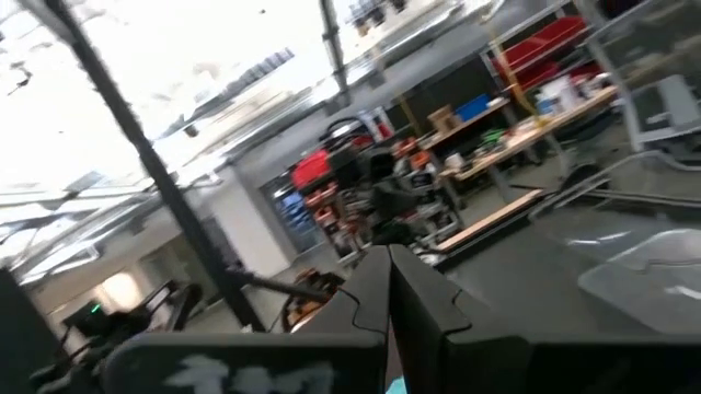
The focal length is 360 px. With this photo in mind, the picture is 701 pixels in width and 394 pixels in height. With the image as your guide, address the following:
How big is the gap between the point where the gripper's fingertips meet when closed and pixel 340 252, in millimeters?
2405

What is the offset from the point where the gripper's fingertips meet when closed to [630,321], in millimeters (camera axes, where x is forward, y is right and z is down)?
(245, 270, 105)

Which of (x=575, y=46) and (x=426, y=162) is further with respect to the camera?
(x=575, y=46)

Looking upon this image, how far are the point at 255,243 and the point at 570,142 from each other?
13.713 ft

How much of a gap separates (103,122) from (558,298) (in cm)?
425.0

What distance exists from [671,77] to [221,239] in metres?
5.182

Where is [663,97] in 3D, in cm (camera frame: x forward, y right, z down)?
(168.6, 149.6, -48.9)

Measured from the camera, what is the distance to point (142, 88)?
362.2 centimetres

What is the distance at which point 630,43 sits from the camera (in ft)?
5.646

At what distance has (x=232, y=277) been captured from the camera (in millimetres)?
759

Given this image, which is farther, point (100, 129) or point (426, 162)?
point (100, 129)

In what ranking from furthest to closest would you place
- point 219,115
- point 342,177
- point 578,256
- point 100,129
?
point 219,115
point 100,129
point 342,177
point 578,256

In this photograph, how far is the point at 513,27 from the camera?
4726 millimetres

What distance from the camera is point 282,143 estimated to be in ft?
17.297

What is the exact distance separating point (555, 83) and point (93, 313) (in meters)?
2.575

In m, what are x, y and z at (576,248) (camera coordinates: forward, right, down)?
(0.536, 0.342, 0.075)

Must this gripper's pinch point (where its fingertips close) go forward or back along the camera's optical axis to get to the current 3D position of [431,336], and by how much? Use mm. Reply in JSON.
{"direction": "back", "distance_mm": 44}

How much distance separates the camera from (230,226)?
17.396ft

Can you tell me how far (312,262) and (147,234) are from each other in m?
2.240

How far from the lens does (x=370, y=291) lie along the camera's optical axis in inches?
2.86

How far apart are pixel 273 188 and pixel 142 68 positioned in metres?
2.347

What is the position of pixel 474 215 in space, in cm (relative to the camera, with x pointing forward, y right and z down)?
(360.3, 124.9, 15.9)

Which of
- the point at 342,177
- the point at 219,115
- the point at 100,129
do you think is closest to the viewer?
the point at 342,177

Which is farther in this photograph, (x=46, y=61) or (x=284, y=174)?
(x=284, y=174)

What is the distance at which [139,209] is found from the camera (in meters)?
4.667

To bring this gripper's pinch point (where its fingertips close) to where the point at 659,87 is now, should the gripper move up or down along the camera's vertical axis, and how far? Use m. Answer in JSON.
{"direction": "up", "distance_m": 0.562}

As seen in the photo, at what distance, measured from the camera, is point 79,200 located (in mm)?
4191
